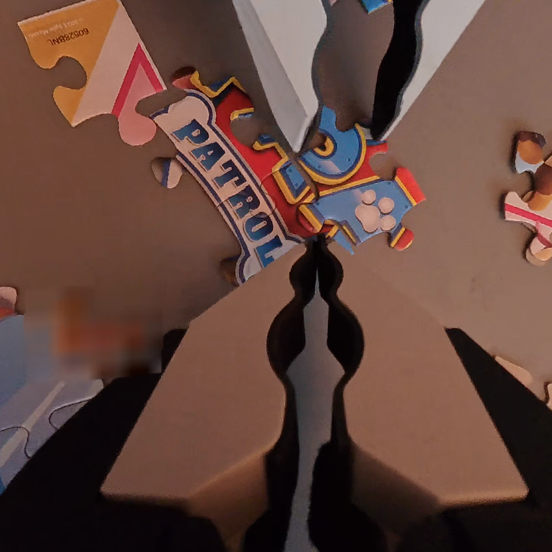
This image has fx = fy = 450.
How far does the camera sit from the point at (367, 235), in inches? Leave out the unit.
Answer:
6.4
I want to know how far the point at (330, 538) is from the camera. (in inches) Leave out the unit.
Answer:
5.8
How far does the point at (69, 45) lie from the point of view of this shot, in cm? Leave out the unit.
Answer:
16.0
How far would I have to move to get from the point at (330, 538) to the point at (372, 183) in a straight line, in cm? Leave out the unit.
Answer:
12.4
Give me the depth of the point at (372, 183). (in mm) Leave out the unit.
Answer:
165
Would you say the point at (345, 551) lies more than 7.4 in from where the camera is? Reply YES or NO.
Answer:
NO
